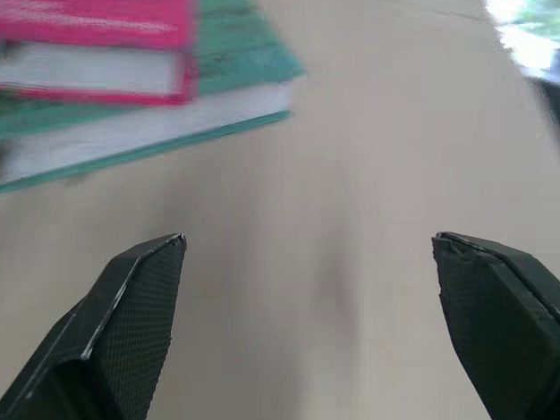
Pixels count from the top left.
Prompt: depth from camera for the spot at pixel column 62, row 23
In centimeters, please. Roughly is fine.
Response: Approximately 15 centimetres.

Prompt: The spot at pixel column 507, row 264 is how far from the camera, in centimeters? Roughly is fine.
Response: The depth is 7 centimetres.

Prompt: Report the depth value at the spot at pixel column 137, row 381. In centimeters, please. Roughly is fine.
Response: It's about 7 centimetres away.

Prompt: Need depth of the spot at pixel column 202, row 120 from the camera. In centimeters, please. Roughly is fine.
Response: Roughly 21 centimetres.

